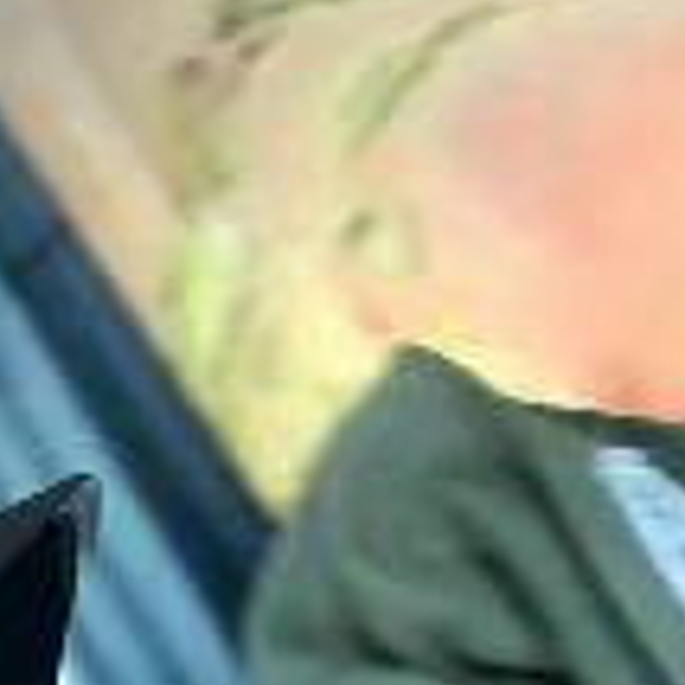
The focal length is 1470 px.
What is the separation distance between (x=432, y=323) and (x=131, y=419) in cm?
10.7

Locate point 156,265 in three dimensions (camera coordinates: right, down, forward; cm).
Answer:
(-6.3, -2.6, 50.2)

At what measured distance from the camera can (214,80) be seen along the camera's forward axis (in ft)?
1.679

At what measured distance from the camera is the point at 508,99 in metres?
0.453

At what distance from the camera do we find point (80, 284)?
1.680 feet

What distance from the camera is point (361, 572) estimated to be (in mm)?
400

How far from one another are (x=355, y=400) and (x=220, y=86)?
0.135m

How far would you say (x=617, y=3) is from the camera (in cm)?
44.8

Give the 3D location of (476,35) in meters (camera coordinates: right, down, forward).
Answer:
(0.043, -0.098, 0.467)

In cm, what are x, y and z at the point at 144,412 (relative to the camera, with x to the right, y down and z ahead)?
(-6.4, 2.3, 47.8)

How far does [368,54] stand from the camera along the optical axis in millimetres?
484

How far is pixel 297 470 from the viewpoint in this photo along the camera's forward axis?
44.2cm

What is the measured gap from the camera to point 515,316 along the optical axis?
43.0cm

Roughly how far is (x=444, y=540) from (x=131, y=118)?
21.2 centimetres

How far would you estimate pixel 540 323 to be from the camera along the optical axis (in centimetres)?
42.7

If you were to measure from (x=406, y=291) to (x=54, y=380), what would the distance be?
130 mm

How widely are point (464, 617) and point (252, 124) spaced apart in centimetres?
19.5

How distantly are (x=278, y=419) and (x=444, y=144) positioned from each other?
3.95 inches
